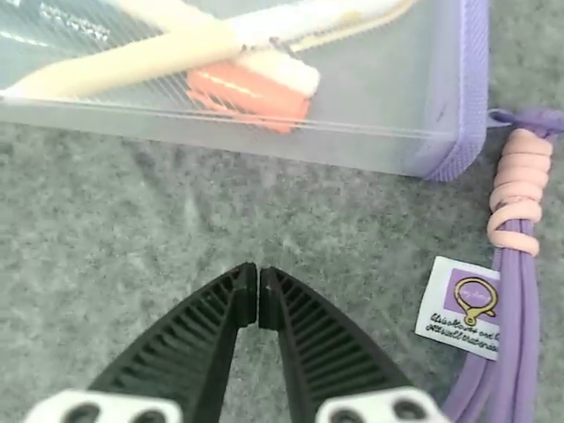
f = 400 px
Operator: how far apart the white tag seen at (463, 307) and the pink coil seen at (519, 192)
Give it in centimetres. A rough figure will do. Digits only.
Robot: 4
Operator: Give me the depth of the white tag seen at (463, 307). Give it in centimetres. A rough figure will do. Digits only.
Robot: 13
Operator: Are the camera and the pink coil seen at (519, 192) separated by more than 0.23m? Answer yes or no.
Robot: No
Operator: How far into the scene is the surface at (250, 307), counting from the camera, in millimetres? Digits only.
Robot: 118
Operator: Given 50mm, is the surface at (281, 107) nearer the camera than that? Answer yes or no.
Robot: No
